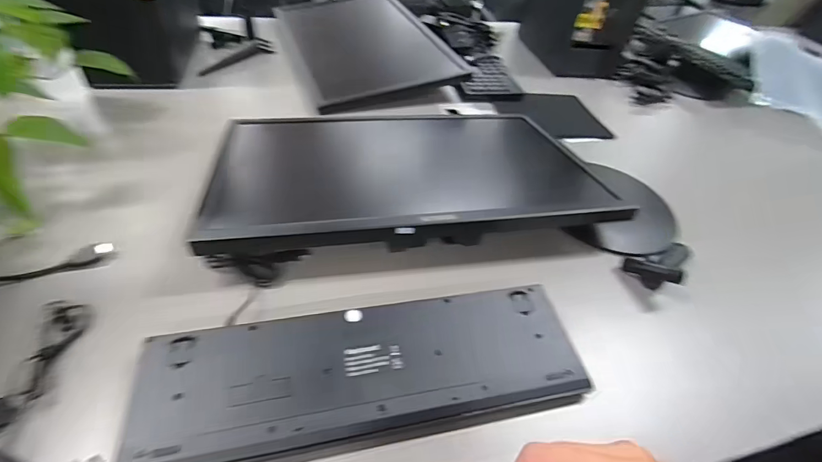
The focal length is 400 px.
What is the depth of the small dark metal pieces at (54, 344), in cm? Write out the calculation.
Edges: (62, 300), (22, 405)
True span ≈ 10.8 cm
Span in the image = √((62 − 22)² + (405 − 300)²) = 112 px
Distance from the camera = focal length × true span / span in the image = 400 × 10.8 / 112 = 38.6 cm
